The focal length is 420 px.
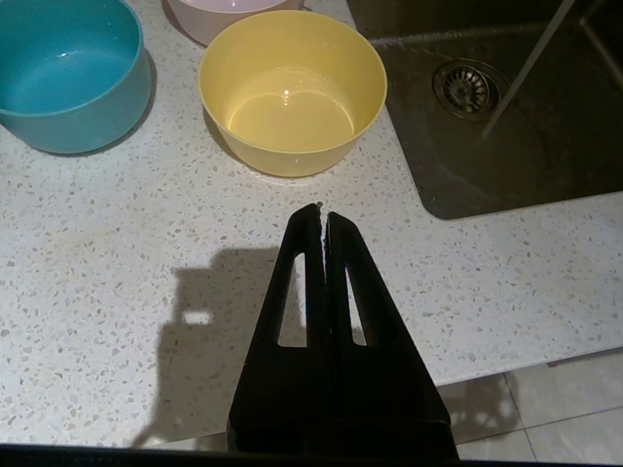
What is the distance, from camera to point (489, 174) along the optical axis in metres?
0.331

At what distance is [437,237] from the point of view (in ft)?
0.982

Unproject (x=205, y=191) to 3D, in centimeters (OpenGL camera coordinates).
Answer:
(-7.5, 3.0, -29.5)

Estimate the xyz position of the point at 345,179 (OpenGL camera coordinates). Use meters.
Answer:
(0.024, 0.039, -0.310)

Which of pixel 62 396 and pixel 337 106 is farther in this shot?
pixel 337 106

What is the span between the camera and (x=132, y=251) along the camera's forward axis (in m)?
0.272

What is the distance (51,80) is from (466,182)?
326mm

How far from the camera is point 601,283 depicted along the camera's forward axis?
11.85 inches

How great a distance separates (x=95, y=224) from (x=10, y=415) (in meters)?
0.124

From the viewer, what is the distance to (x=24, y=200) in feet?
0.908

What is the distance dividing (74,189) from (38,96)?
0.282ft

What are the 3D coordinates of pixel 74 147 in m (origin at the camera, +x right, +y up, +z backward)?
(-0.163, 0.059, -0.277)

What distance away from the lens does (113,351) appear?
244 millimetres

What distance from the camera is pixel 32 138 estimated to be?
10.39 inches

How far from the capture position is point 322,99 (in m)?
0.337

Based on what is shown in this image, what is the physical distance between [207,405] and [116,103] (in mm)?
197

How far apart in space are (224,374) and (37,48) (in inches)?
11.08

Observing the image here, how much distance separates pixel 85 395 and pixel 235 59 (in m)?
0.251

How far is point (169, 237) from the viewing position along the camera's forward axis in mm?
279

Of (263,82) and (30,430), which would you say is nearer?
(30,430)
